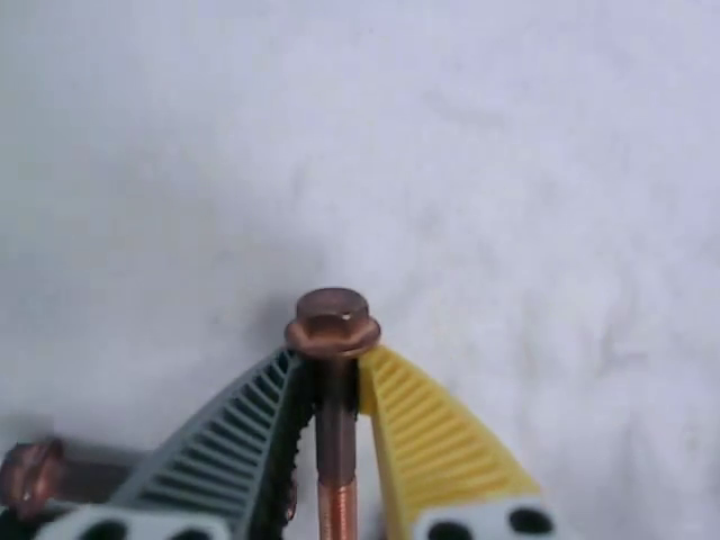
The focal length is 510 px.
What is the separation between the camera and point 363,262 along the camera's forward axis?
13.1 centimetres

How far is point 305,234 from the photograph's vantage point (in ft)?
0.421

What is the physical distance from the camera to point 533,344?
0.138 meters

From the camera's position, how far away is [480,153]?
126 millimetres

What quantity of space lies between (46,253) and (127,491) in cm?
7.1

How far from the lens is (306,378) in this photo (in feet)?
0.374

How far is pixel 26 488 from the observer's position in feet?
0.420

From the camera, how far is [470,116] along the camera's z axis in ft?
0.407

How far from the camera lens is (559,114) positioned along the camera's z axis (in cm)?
12.5

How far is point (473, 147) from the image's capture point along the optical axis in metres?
0.126

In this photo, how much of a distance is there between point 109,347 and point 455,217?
9.5cm

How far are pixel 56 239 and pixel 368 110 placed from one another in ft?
0.270

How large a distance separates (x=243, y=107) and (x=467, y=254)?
66 millimetres

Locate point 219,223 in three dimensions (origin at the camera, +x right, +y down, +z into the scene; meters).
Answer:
(-0.035, -0.013, 0.127)

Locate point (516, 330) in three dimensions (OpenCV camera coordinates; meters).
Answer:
(0.042, 0.015, 0.137)

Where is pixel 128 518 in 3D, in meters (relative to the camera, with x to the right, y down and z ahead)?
(-0.035, 0.036, 0.076)

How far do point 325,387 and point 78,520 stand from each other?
54mm

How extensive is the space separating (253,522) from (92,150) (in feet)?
0.305
